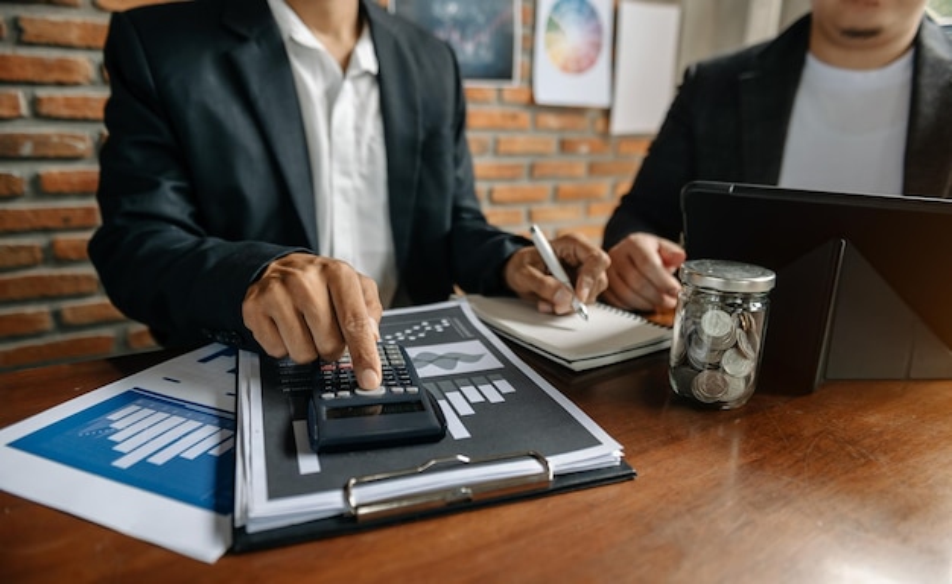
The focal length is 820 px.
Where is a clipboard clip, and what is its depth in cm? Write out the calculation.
Position in the image: (449, 490)
Edges: (347, 501), (551, 469)
Apparent span = √((551 - 347)² + (501 - 469)²) = 206 px
Actual span ≈ 11.2 cm
Depth = focal length × actual span / apparent span = 820 × 11.2 / 206 = 44.6 cm
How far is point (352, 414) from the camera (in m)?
0.49
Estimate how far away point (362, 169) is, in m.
0.94
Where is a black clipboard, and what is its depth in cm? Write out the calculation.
Position in the image: (414, 467)
Edges: (238, 467), (593, 422)
Apparent span = √((593 - 238)² + (467 - 422)²) = 358 px
Actual span ≈ 21.1 cm
Depth = focal length × actual span / apparent span = 820 × 21.1 / 358 = 48.3 cm
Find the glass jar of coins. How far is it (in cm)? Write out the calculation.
Position in the image: (720, 332)
Edges: (707, 405), (730, 262)
Apparent span = √((730 - 707)² + (405 - 262)²) = 145 px
Actual span ≈ 9.8 cm
Depth = focal length × actual span / apparent span = 820 × 9.8 / 145 = 55.4 cm
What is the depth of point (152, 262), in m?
0.69
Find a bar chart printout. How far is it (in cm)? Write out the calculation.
Position in the image: (148, 446)
Edges: (12, 441), (233, 461)
Apparent span = √((233 - 12)² + (461 - 441)²) = 222 px
Actual span ≈ 13.2 cm
Depth = focal length × actual span / apparent span = 820 × 13.2 / 222 = 48.8 cm
